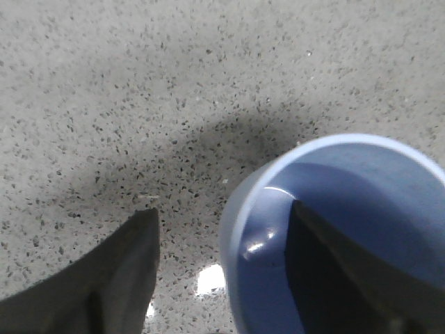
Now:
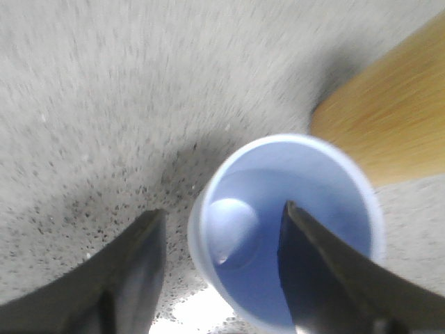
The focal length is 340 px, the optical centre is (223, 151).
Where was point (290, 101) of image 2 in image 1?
out of view
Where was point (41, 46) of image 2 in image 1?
out of view
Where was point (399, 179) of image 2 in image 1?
out of view
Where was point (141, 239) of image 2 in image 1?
on the gripper
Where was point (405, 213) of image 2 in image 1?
out of view
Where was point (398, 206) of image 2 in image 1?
out of view
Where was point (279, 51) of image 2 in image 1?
out of view
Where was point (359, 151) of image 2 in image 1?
out of view
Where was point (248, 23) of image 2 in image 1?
out of view
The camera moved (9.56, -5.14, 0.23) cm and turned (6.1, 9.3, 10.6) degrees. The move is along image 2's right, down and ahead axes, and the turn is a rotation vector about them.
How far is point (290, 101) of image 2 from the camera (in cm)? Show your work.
In image 1: out of view, so can't triangulate
Depth by eye ≈ 27.3 cm
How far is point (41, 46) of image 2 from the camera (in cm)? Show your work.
In image 1: out of view, so can't triangulate
Depth by eye ≈ 23.6 cm
